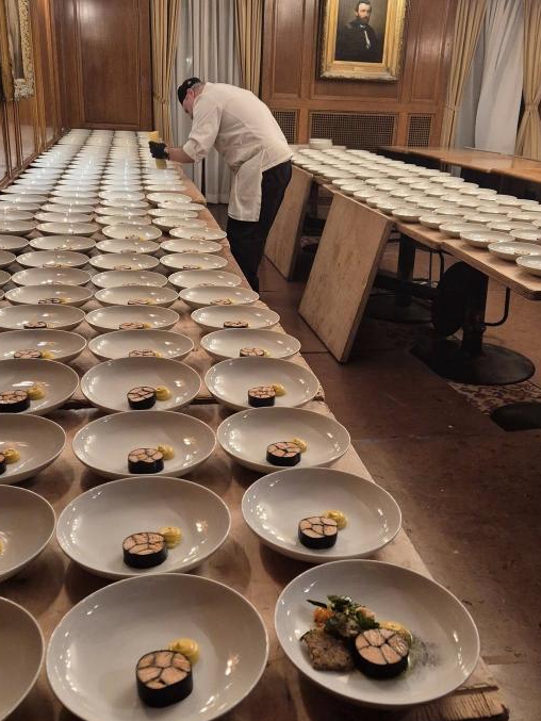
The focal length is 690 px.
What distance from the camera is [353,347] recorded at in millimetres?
4044

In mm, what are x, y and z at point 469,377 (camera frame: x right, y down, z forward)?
(1077, 92, 3715)

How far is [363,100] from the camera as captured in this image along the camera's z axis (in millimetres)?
8372

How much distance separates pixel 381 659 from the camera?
770 millimetres

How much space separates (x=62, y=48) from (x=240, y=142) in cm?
432

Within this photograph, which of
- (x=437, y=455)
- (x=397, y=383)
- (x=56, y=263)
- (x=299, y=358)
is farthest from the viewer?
(x=397, y=383)

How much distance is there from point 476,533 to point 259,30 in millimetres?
7231

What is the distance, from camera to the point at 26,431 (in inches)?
48.2

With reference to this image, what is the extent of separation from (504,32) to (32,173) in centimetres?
730

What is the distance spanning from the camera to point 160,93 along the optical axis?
8.00m

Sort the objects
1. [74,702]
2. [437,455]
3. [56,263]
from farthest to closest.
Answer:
[437,455], [56,263], [74,702]

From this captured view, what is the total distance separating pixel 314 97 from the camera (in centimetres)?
827

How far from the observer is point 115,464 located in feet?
3.80

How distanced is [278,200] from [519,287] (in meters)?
2.52

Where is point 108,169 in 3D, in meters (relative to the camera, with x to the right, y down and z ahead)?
(-0.96, -1.13, 4.14)

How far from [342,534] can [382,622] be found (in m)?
0.18

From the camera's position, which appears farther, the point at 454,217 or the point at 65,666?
the point at 454,217

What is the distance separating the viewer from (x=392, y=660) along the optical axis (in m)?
0.77

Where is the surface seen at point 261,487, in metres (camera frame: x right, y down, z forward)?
(-0.01, 0.20, 1.07)

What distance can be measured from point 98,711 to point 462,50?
9.39 m

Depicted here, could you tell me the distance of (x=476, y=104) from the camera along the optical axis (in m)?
9.34

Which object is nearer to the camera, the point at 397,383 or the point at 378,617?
the point at 378,617

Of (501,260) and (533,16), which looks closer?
(501,260)
